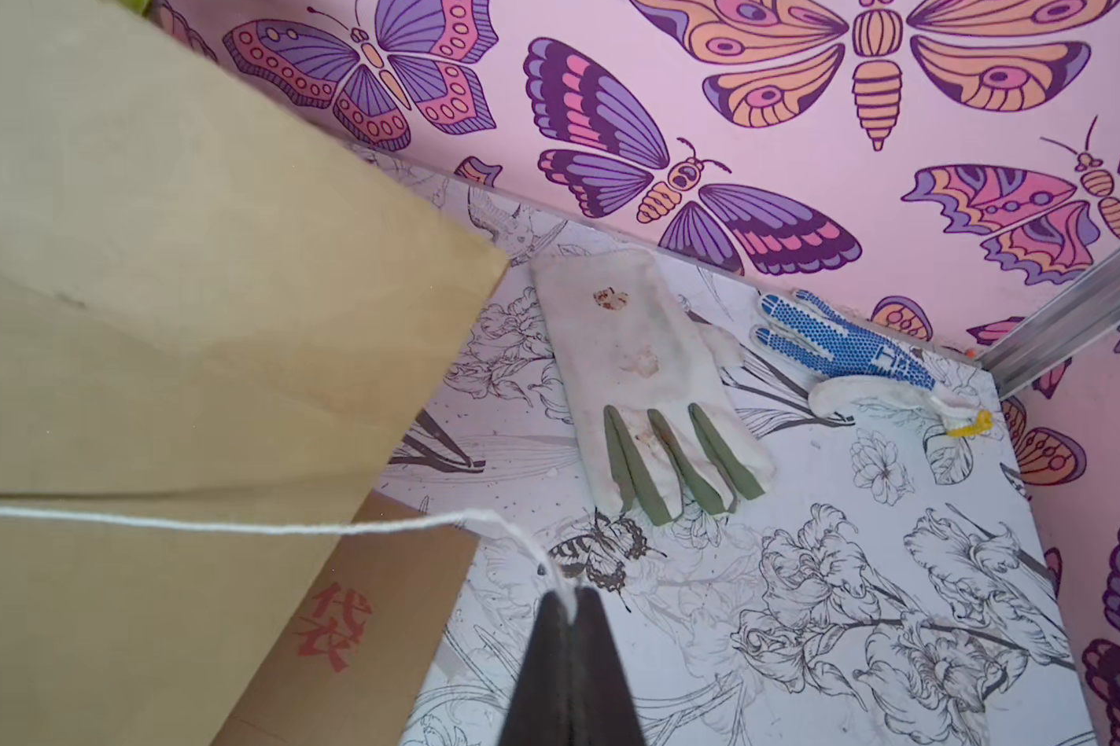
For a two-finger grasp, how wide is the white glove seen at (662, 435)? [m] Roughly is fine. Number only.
0.13
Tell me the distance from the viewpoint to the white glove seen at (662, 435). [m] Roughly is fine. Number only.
0.43
